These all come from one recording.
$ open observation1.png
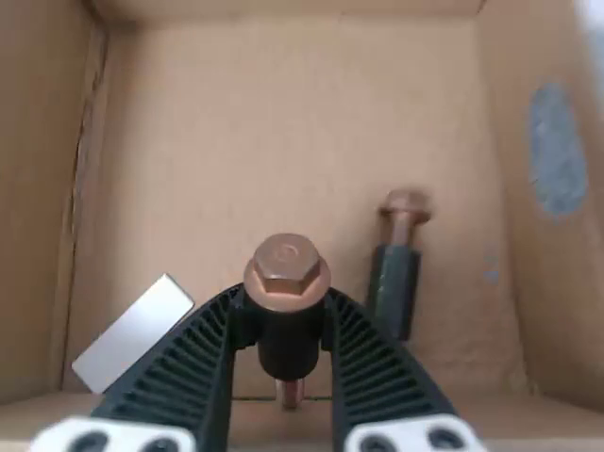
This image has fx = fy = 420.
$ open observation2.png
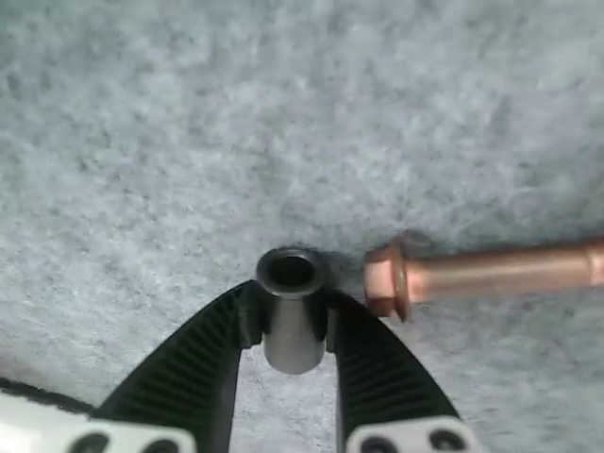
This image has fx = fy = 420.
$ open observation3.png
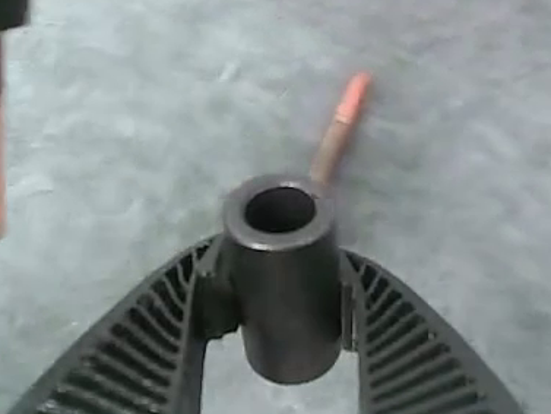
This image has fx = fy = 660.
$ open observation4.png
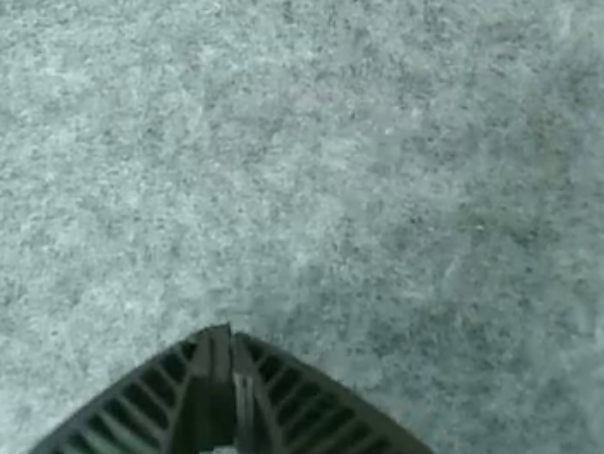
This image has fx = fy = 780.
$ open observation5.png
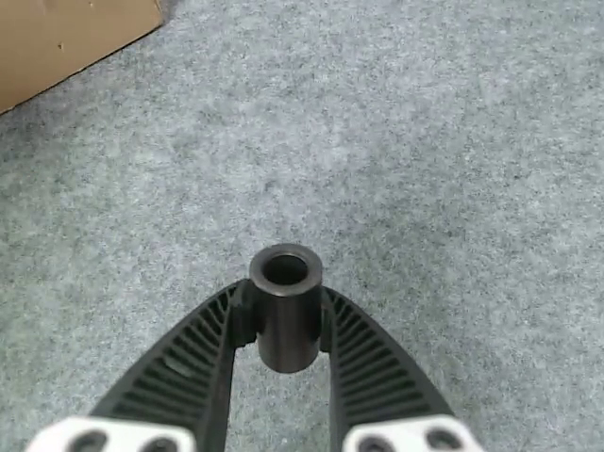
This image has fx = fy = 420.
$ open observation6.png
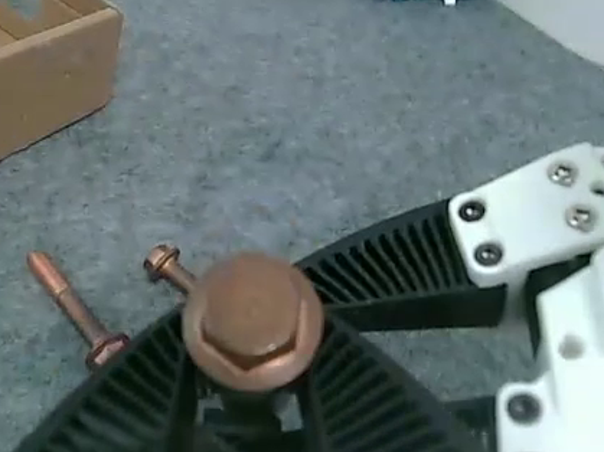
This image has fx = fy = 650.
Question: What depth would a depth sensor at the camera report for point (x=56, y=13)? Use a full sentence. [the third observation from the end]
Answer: The estimated depth of point (x=56, y=13) from the camera is 19.7 centimeters.

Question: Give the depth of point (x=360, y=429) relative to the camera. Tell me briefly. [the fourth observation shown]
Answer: Point (x=360, y=429) appears at a camera distance of 10.0 centimeters.

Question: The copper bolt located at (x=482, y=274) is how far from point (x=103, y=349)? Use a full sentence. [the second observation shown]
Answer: The segment joining point (x=103, y=349) and the copper bolt located at (x=482, y=274) has a length of 14.3 centimeters.

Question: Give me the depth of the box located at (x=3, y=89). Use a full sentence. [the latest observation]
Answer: The z-distance from the camera to the box located at (x=3, y=89) is 32.2 centimeters.

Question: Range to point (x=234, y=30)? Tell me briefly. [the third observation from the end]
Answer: Point (x=234, y=30) appears at a camera distance of 19.4 centimeters.

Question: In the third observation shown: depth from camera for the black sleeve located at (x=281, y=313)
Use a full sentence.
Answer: The black sleeve located at (x=281, y=313) is at a depth of 10.3 centimeters.

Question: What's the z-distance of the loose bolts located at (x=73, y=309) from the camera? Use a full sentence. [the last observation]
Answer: From the lens, the loose bolts located at (x=73, y=309) are about 29.9 centimeters away.

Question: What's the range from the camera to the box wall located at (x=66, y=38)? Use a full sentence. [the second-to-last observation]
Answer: The camera's distance to the box wall located at (x=66, y=38) comes out to 26.9 centimeters.

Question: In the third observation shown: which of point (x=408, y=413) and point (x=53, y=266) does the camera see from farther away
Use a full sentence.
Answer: Between point (x=408, y=413) and point (x=53, y=266), the object deeper in the scene is point (x=53, y=266).

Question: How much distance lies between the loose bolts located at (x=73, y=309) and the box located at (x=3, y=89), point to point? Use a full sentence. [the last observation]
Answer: Going straight from the loose bolts located at (x=73, y=309) to the box located at (x=3, y=89) covers 11.7 centimeters.

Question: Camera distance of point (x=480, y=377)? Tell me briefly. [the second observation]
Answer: In camera coordinates, point (x=480, y=377) has a depth of 12.5 centimeters.

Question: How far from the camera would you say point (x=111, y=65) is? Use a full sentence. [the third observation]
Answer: The estimated depth of point (x=111, y=65) from the camera is 32.9 centimeters.

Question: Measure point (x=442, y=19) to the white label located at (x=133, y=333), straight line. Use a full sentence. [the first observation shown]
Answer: Taking depth into account, point (x=442, y=19) and the white label located at (x=133, y=333) are 20.7 centimeters apart.

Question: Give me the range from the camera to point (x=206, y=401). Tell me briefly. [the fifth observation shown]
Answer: The camera sees point (x=206, y=401) at a depth of 8.5 centimeters.

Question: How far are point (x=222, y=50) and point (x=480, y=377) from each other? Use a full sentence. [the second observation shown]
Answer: In the real scene, point (x=222, y=50) and point (x=480, y=377) are separated by 11.1 centimeters, point to point.

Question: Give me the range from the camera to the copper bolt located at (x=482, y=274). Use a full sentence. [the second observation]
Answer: From the lens, the copper bolt located at (x=482, y=274) is about 9.5 centimeters away.

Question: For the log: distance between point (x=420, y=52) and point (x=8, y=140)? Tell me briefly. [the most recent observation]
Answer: The distance separating point (x=420, y=52) and point (x=8, y=140) is roughly 37.4 centimeters.

